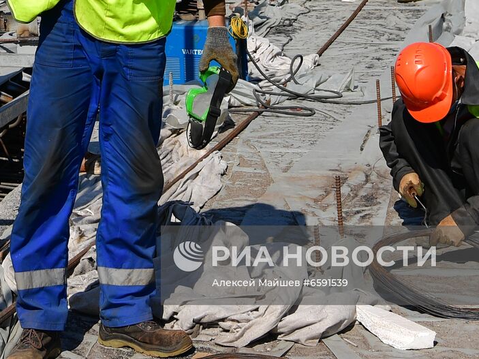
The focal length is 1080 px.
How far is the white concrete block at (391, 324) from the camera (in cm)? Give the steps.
Opposite edges: (356, 313), (433, 346)
Physical span ≈ 28.8 cm
Apparent span = √((433 − 356)² + (346 − 313)²) = 84 px
Distance from the camera = focal length × physical span ÷ apparent span = 1080 × 28.8 ÷ 84 = 370.3 cm
